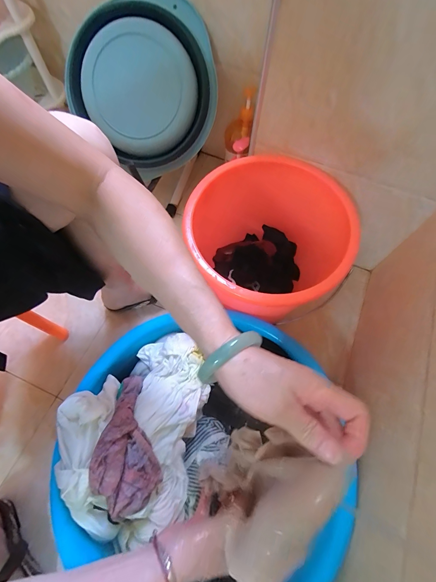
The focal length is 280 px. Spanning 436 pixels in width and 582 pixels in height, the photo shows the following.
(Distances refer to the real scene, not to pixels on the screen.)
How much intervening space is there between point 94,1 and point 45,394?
0.974 meters

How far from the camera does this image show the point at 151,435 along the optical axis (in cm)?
44.1

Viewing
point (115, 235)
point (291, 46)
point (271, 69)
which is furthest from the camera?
point (271, 69)

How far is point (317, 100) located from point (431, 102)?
6.85 inches

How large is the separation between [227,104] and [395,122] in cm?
47.4

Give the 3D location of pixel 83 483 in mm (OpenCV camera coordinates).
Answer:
(-192, 276, 400)

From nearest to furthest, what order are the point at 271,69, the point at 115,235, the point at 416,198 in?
the point at 115,235, the point at 271,69, the point at 416,198

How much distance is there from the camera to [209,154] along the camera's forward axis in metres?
0.957

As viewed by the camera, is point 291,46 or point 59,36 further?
point 59,36

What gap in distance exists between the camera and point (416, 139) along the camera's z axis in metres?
0.482

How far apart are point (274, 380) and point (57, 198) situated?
0.254 meters

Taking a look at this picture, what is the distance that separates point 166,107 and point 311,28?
402 mm

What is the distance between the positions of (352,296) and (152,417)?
2.083 ft

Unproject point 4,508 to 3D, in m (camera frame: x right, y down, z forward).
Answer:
(-0.417, 0.426, 0.546)

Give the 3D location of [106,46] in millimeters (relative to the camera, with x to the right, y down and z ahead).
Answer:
(-259, -568, 651)

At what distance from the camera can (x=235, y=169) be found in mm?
631

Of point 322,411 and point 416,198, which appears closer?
point 322,411

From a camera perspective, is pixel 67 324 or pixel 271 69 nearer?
pixel 271 69

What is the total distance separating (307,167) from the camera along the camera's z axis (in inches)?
22.22

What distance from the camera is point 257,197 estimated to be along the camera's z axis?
0.662m

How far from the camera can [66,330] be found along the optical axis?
0.711 metres

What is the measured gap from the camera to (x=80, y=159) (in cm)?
25.3

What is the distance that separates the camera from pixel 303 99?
51.5 cm
